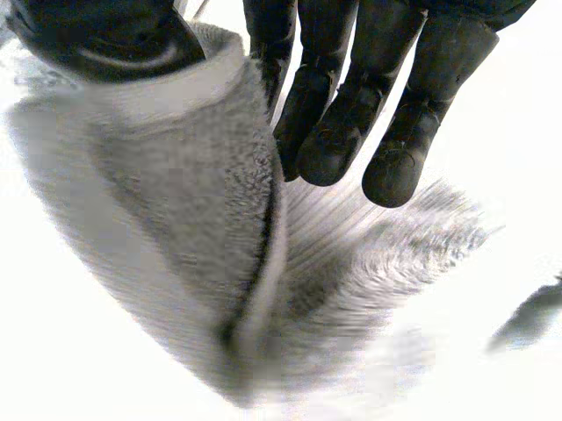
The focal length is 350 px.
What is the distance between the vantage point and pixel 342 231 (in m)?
0.64

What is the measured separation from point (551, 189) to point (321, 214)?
1.160 ft

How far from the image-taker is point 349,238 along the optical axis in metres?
0.63

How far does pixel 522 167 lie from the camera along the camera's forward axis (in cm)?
51.2

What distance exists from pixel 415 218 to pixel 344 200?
12.8 centimetres

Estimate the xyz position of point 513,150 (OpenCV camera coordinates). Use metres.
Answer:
(0.356, -0.087, 0.519)

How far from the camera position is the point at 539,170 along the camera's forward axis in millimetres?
501

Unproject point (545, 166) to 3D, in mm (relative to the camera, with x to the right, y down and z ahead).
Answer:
(390, -60, 498)

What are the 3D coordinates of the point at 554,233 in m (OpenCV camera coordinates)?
(0.393, 0.037, 0.487)

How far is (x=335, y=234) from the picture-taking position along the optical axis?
25.30 inches

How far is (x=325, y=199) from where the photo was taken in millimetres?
657

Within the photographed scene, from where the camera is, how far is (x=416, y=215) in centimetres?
57.8

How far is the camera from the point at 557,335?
47.7cm

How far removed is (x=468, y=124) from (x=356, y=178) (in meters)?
0.20

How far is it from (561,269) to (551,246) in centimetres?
3.3

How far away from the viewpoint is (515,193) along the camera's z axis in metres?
0.51
